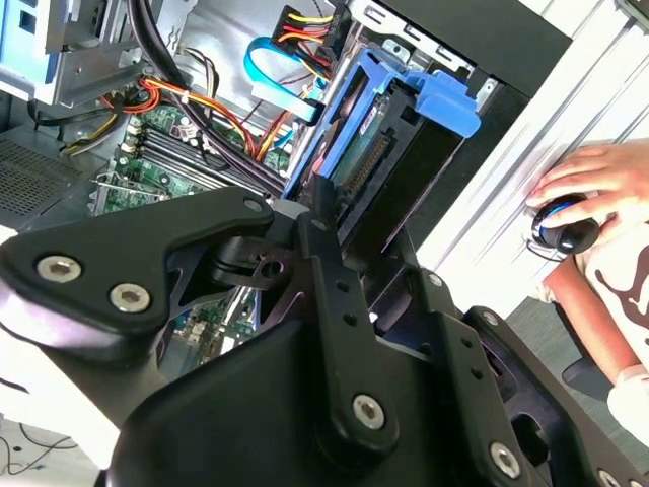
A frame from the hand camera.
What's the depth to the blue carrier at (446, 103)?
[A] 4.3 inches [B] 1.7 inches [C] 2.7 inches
A
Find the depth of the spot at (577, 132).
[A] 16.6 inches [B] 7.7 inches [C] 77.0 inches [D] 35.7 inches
A
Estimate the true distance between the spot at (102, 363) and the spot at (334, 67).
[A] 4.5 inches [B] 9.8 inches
B
